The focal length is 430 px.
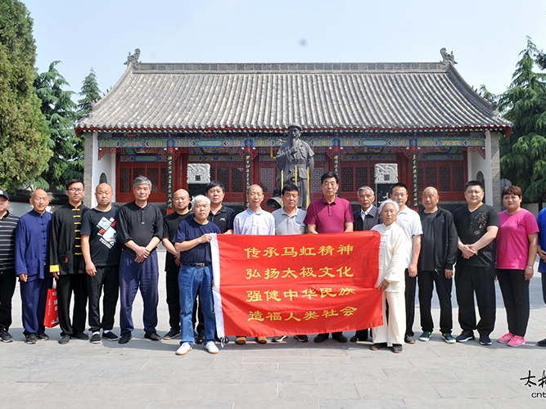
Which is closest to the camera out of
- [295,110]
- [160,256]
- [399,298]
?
[399,298]

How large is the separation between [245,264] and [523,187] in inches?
726

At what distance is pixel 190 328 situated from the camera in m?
4.25

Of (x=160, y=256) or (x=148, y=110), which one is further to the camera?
(x=148, y=110)

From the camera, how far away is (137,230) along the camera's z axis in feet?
15.0

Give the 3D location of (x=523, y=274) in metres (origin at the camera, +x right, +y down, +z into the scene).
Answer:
(2.54, 0.71, 4.33)

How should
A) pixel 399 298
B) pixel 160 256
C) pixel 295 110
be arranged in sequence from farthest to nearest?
pixel 295 110 > pixel 160 256 > pixel 399 298

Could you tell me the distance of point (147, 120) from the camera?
610 inches

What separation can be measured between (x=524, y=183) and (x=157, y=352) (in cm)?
1920

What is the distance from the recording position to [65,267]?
4595 millimetres

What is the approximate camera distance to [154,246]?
4.57 meters

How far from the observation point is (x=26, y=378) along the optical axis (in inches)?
139

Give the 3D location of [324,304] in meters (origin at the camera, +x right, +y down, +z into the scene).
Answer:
(0.52, 1.01, 4.32)

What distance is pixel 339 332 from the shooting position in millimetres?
4484

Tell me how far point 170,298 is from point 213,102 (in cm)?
1350

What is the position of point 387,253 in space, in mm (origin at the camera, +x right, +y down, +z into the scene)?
(1135, 490, 4254)

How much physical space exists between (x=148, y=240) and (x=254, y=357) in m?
1.66

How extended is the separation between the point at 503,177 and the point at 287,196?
18425 mm

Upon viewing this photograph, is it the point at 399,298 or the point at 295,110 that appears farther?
the point at 295,110

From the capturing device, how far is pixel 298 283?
4379 millimetres

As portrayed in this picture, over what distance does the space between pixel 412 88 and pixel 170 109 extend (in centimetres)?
1004

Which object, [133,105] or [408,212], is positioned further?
[133,105]

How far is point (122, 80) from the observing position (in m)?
18.5
